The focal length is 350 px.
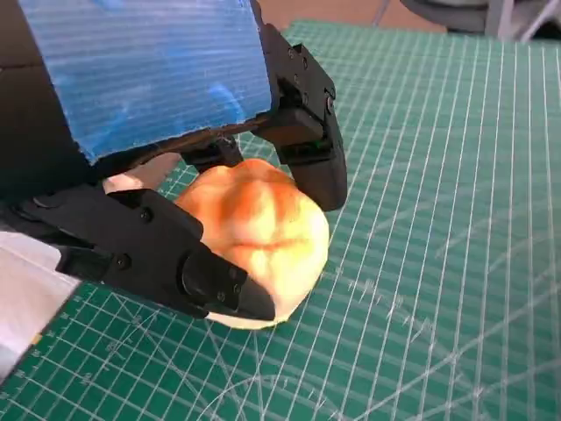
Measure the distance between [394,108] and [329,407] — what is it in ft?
0.66

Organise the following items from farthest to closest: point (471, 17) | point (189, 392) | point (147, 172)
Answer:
point (471, 17) > point (147, 172) > point (189, 392)

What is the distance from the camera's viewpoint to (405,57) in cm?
28.9

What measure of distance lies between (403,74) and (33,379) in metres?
0.31

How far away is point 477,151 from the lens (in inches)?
8.54

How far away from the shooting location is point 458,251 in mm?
177

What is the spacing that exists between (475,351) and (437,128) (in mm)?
148

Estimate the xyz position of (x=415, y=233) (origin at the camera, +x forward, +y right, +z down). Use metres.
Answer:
(0.186, 0.074, 0.011)

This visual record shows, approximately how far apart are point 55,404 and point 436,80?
0.31 meters

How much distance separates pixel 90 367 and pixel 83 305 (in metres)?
0.03

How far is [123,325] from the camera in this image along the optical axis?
0.17m

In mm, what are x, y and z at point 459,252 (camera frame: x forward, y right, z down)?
(177, 93, 20)

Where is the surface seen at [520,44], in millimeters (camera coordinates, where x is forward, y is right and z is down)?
(285, 202, -141)

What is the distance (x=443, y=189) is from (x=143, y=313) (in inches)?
7.11

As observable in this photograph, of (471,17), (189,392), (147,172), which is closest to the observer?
(189,392)

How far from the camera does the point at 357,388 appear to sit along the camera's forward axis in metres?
0.14

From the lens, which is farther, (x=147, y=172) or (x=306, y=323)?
(x=147, y=172)

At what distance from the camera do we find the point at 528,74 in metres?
0.26

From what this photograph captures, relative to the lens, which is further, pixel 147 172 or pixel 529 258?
pixel 147 172

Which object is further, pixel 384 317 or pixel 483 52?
pixel 483 52

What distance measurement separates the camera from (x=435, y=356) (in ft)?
0.49

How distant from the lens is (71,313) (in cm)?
17.6

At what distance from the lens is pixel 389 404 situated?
139mm
